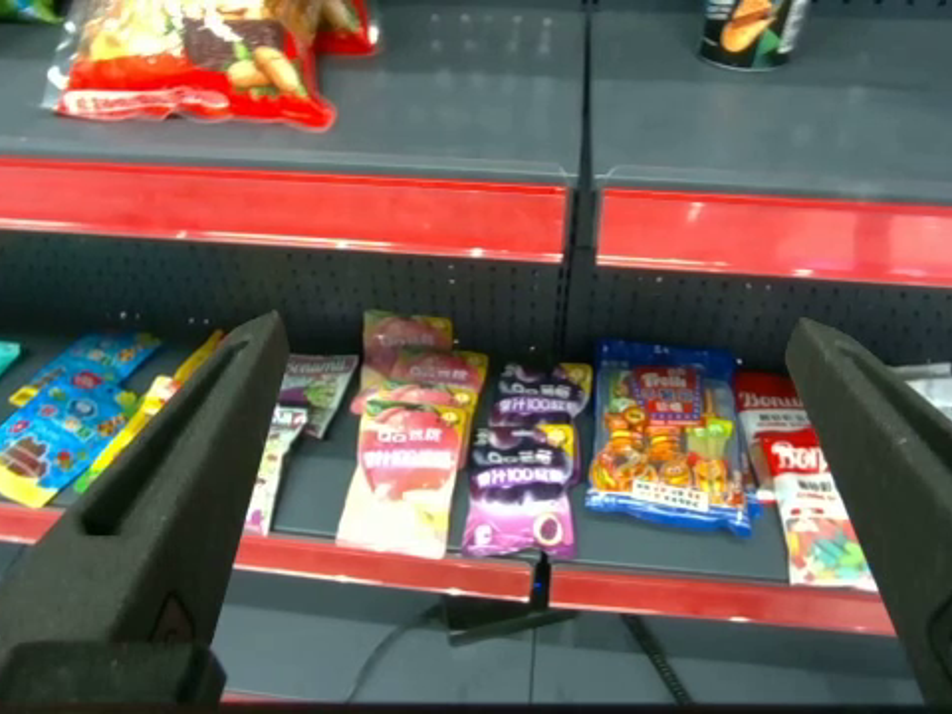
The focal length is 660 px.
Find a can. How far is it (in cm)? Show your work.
Location: (756, 50)
Endpoints: (703, 34), (798, 34)
Size in the image = 798 - 703 = 95 px
Real size ~ 6.1 cm
Distance = focal length * real size / size in the image = 660 * 6.1 / 95 = 42.4 cm
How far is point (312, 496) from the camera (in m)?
0.671
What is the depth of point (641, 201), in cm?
33.6
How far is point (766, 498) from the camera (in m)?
0.665
